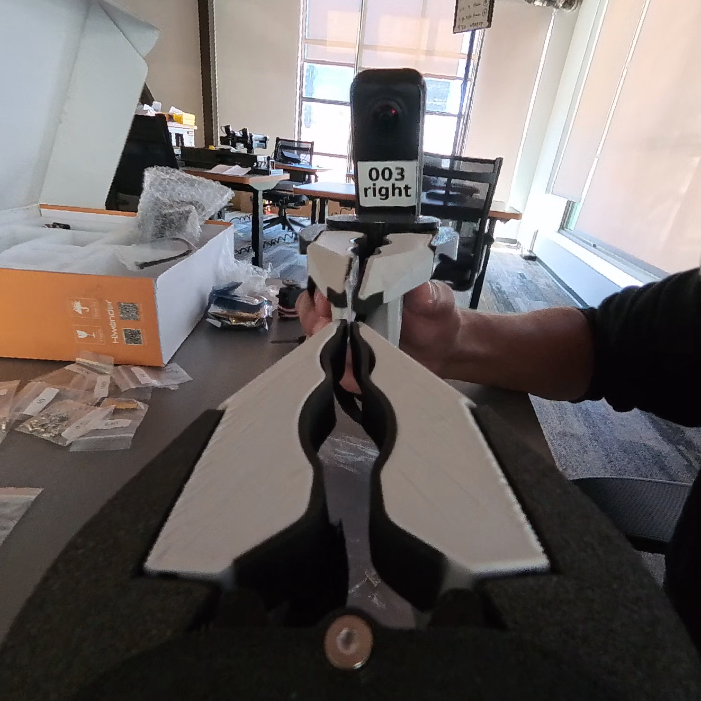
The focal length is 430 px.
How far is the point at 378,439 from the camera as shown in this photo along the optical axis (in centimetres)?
10.3

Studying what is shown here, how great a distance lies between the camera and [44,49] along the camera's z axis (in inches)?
20.15

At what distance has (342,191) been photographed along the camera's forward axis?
236.5cm

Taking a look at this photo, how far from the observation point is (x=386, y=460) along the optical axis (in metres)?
0.081

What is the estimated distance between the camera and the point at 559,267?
422.8 cm

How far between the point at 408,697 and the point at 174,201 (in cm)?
65.5

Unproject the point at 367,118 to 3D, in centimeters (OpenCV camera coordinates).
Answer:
(1.1, -13.8, 26.0)

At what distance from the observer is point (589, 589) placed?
59 millimetres

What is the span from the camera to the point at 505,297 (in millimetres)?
3547

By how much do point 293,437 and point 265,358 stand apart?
0.373 meters

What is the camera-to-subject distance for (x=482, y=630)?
0.168 ft

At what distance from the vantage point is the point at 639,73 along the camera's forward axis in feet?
10.835

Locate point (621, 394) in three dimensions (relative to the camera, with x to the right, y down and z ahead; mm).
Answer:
(256, 42, 397)

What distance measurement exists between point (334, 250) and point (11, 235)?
0.580m

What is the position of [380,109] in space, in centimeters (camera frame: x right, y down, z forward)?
(1.9, -14.2, 25.7)
